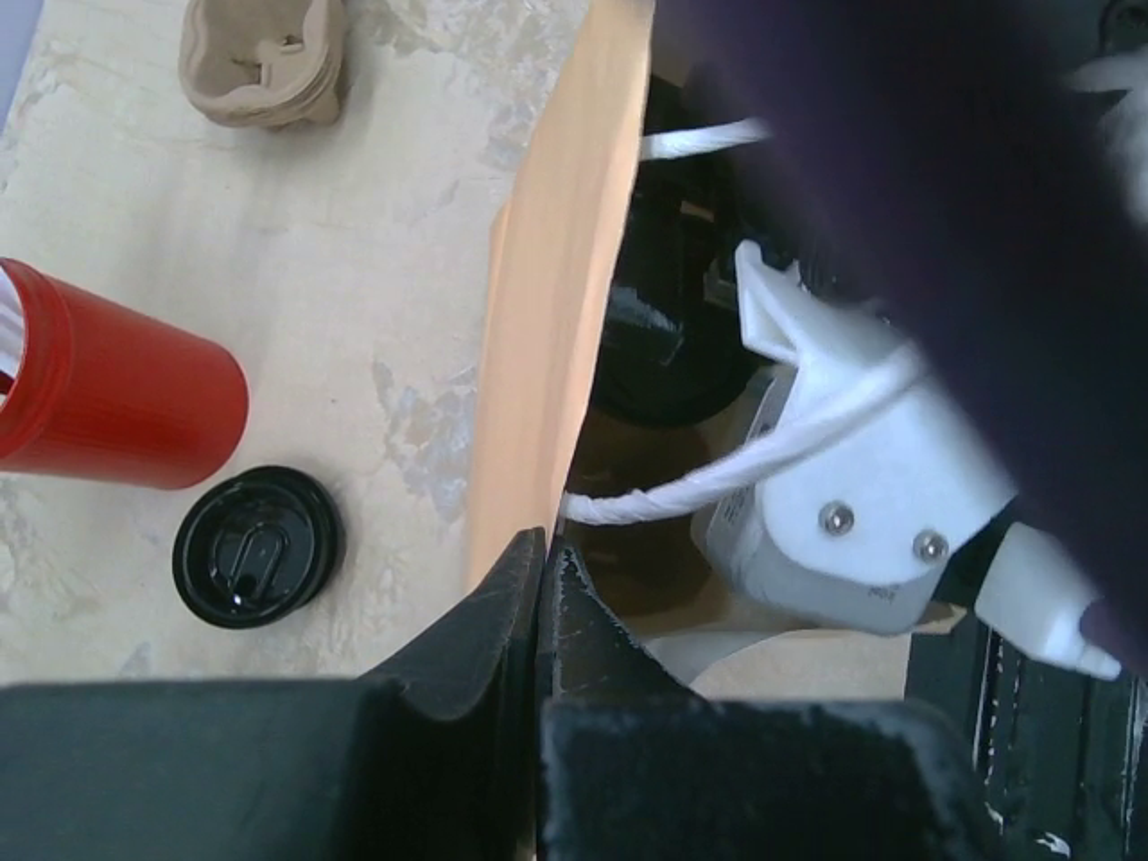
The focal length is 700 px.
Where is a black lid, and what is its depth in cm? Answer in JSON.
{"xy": [257, 555], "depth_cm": 41.3}
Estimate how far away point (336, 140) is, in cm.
48.4
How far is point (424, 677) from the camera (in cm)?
7.6
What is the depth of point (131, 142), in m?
0.520
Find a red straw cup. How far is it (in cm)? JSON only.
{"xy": [126, 399], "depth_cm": 36.8}
